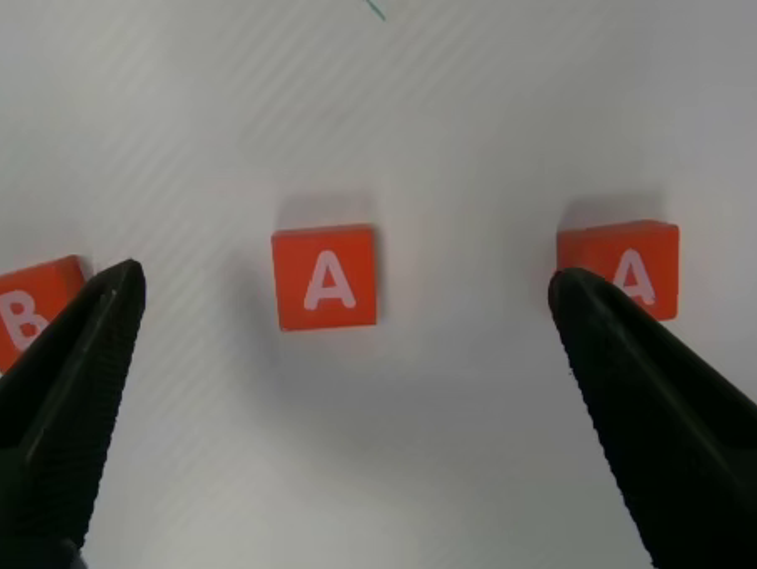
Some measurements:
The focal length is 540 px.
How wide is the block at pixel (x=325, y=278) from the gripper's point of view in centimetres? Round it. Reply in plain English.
3 cm wide.
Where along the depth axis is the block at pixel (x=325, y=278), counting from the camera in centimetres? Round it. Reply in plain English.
Looks like 16 cm.
